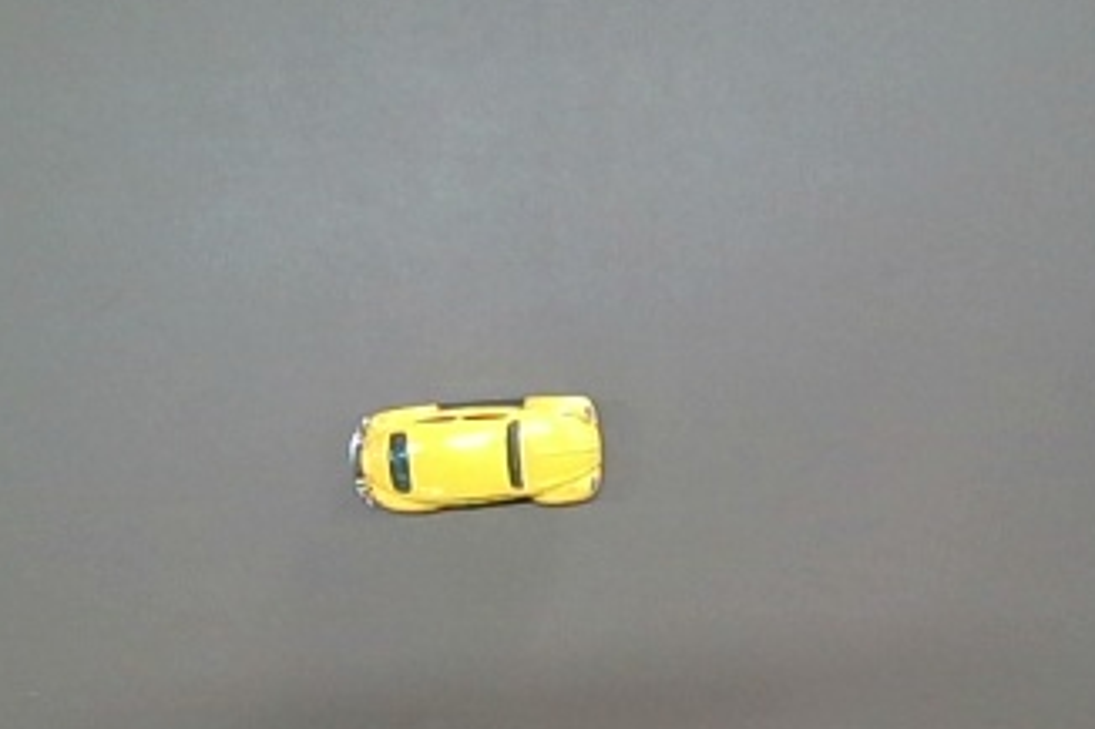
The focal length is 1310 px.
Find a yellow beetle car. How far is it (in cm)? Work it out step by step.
Location: (532, 448)
Edge pixels: (350, 463), (598, 447)
Apparent size = sqrt((598 - 350)^2 + (463 - 447)^2) = 249 px
Real size ≈ 11.0 cm
Distance from the camera = focal length * real size / apparent size = 1310 * 11.0 / 249 = 57.9 cm
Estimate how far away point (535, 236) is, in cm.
57.8
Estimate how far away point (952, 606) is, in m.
0.61
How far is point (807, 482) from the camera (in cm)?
59.6
